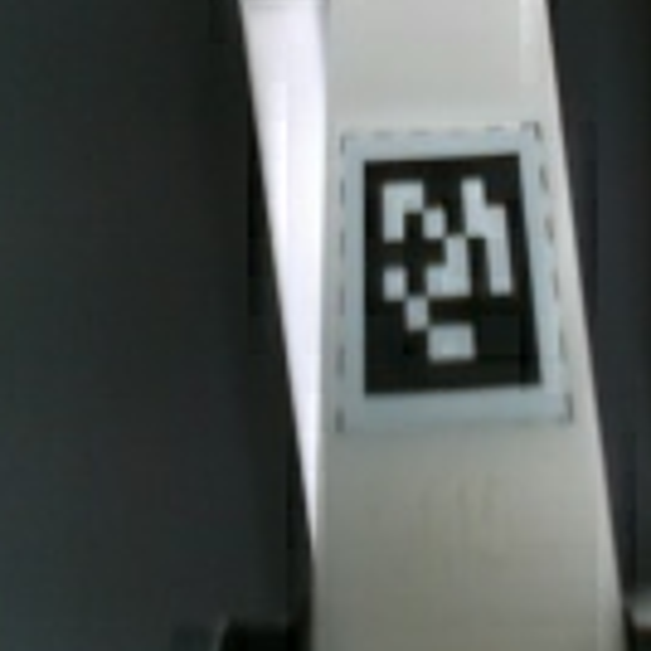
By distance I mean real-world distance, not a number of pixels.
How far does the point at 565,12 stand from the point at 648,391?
0.08m

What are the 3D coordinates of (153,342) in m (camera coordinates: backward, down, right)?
(-0.263, 0.003, -0.057)

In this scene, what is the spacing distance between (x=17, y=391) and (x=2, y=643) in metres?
0.05

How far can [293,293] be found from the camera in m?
0.23

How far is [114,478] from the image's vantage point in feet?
0.89

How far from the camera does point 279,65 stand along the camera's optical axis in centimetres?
21.5

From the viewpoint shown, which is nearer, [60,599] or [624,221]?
[624,221]

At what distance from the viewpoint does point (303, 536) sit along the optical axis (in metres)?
0.27

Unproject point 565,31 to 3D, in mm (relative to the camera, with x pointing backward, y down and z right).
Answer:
(-236, -53, 76)

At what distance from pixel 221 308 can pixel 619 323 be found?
132 mm

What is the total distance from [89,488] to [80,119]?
7.0 centimetres

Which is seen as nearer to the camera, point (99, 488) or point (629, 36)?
point (629, 36)

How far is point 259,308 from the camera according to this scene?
0.845 feet

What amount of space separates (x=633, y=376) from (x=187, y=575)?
6.19 inches

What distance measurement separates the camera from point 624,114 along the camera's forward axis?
0.24 metres

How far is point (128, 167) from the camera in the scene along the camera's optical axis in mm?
255

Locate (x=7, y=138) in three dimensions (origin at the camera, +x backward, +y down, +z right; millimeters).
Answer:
(-257, -34, -100)

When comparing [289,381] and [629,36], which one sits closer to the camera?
[629,36]

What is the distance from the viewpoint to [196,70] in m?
0.25

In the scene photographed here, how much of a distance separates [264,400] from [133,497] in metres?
0.05

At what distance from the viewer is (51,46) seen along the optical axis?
25.1 cm
